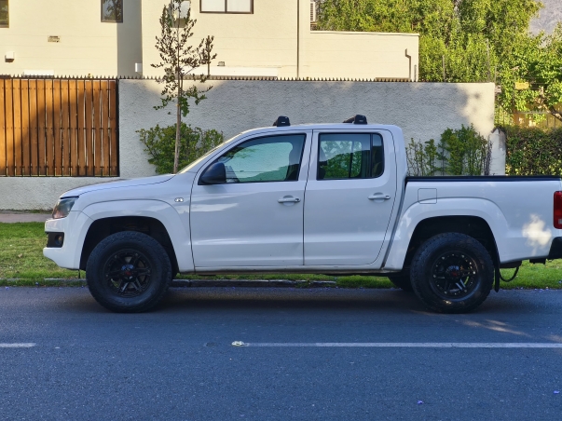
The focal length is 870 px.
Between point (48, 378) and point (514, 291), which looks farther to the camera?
point (514, 291)

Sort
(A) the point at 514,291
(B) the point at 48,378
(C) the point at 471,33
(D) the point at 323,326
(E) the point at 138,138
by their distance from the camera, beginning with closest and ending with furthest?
(B) the point at 48,378 < (D) the point at 323,326 < (A) the point at 514,291 < (E) the point at 138,138 < (C) the point at 471,33

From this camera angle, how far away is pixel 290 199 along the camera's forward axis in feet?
27.9

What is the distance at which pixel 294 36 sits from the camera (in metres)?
24.4

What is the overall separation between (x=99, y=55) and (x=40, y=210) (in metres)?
10.8

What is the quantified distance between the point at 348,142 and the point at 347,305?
5.81 feet

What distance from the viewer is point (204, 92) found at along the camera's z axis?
16.6 meters

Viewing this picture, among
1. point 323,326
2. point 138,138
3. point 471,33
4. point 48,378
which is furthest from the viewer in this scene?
point 471,33

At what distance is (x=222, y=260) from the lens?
28.1 feet

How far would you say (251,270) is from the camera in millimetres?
8623

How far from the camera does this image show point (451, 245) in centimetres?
859

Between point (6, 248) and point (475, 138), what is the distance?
9077mm

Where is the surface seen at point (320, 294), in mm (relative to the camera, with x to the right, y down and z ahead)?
(449, 966, 9948)

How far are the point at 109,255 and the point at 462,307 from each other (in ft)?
11.6

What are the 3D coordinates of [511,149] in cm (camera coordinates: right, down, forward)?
(463, -123, 1736)

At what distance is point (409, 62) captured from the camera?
26400 mm

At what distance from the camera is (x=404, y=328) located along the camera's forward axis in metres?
8.04

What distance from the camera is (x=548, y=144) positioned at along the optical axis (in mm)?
17412

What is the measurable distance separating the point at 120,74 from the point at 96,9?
81.4 inches

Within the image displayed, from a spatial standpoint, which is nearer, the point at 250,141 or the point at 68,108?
the point at 250,141

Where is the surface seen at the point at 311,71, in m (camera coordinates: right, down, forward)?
(0.90, -4.06, 25.30)

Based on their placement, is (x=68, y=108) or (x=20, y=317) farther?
(x=68, y=108)

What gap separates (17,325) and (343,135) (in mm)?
3640
